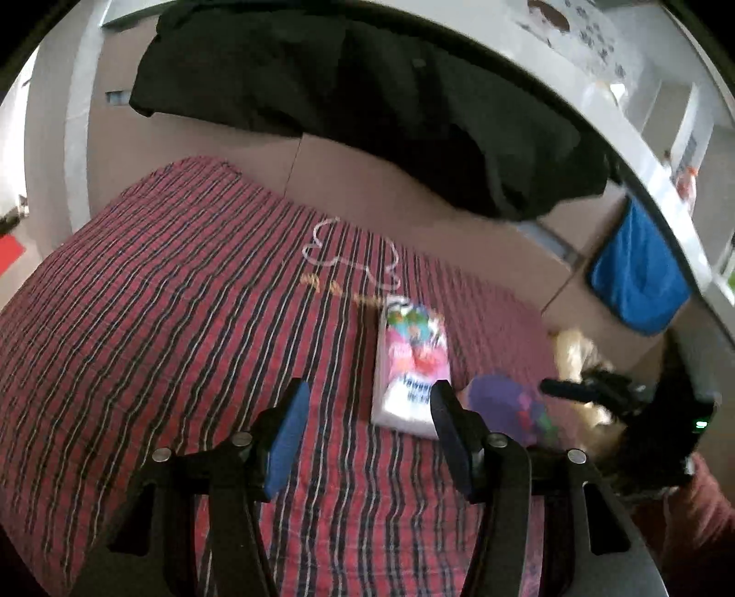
### distance from camera to the dark cloth at column 367, row 102 in mm?
242mm

### distance from camera to the small printed carton at column 409, row 362 in mm?
190mm

### distance from camera to the bed at column 160, row 322 in mm?
157mm

